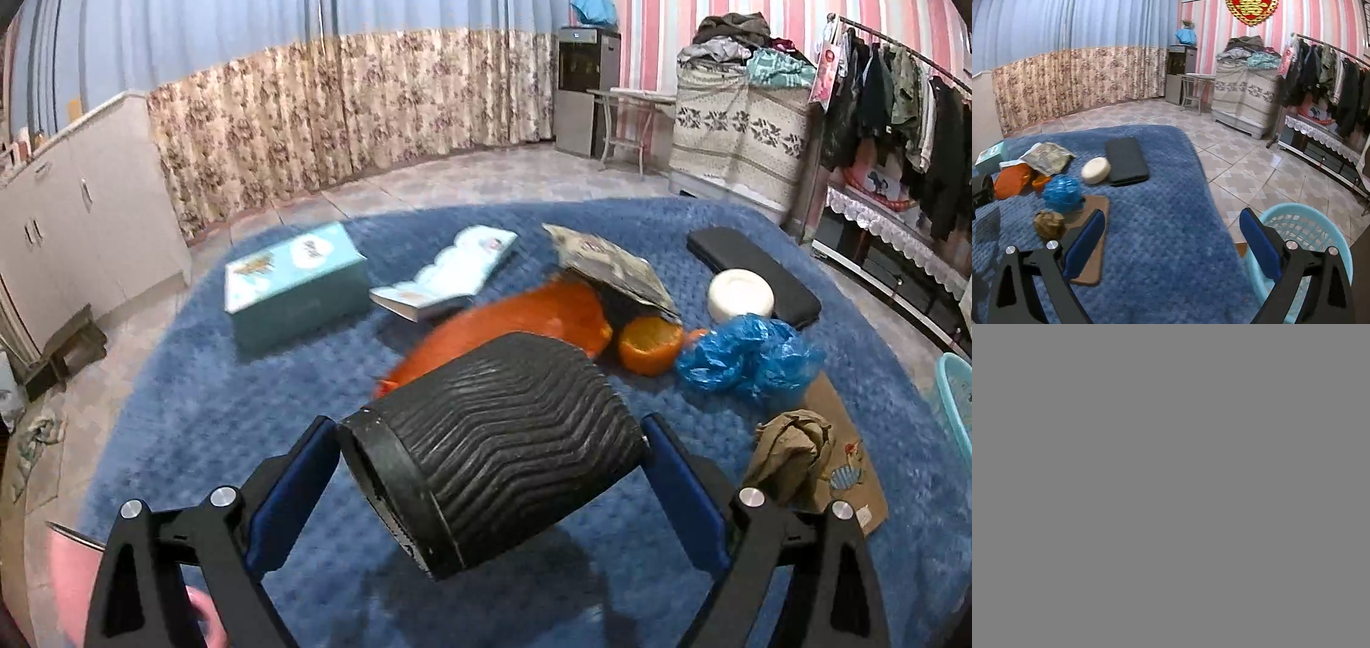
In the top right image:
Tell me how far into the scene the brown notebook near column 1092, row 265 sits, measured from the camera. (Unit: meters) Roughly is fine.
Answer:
Approximately 0.17m.
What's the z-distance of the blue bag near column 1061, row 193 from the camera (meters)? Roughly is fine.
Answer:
Maybe 0.21m.
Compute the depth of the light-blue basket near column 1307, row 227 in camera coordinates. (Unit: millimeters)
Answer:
The depth is 270mm.
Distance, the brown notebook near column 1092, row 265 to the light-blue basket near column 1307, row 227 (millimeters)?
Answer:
My estimate is 415mm.
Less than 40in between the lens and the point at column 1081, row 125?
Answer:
no
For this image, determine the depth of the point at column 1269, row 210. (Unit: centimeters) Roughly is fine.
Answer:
Looks like 26cm.
